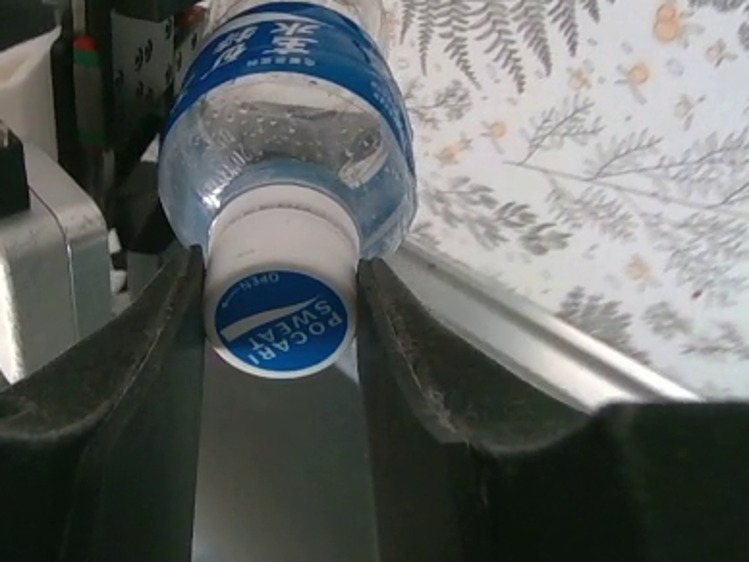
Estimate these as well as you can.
How far are you from the white cap? Measure from the fingertips.
1.4 cm.
How far is the fingertip position from the blue label located at [278, 321]?
1.5 cm.
